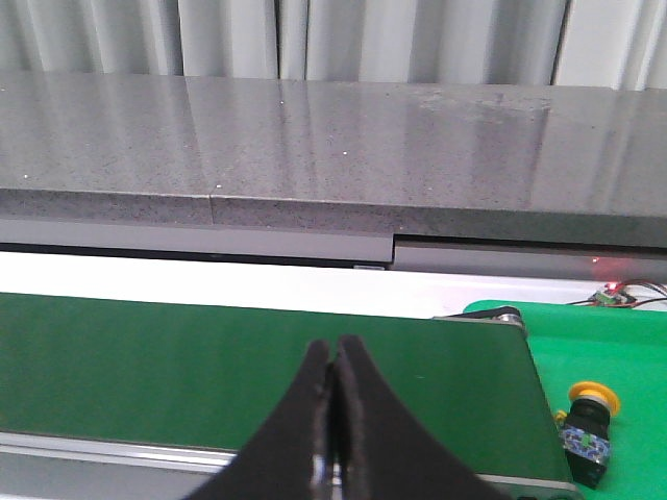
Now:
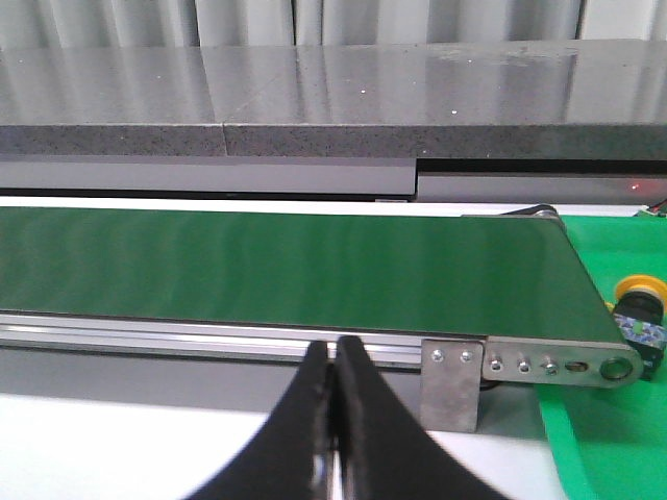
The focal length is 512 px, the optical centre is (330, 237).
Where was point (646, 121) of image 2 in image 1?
[606, 210]
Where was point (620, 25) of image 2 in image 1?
[593, 72]
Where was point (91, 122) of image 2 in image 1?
[79, 188]
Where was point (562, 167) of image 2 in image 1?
[528, 244]
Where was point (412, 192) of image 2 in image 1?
[389, 259]
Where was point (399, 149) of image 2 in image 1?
[378, 225]
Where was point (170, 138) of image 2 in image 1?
[158, 206]
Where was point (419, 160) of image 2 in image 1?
[396, 235]
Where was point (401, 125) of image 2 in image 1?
[380, 204]
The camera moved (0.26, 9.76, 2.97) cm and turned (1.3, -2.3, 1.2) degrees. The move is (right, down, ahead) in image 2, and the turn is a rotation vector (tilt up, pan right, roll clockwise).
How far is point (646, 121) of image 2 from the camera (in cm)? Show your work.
Same point in image 1: (606, 210)
Lens distortion: small
With the camera's turn undone = (606, 210) rotated by (-1.3, 2.3, -1.2) degrees = (632, 215)
Disparity in y = 215 − 121 = 94 px
Pixels from centre = 215 − 237 = -22 px
Depth = (focal length × move down − pixels from centre × move ahead) ÷ disparity = (512 × 9.76 − (-22) × 2.97) ÷ 94 = (4997.12 − (-65.34)) ÷ 94 = 5062.46 ÷ 94 = 53.9 cm
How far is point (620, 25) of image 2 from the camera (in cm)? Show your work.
Same point in image 1: (593, 72)
Lens distortion: small
With the camera's turn undone = (593, 72) rotated by (-1.3, 2.3, -1.2) degrees = (614, 76)
Disparity in y = 76 − 25 = 51 px
Pixels from centre = 76 − 237 = -161 px
Depth = (focal length × move down − pixels from centre × move ahead) ÷ disparity = (512 × 9.76 − (-161) × 2.97) ÷ 51 = (4997.12 − (-478.17)) ÷ 51 = 5475.29 ÷ 51 = 107.4 cm
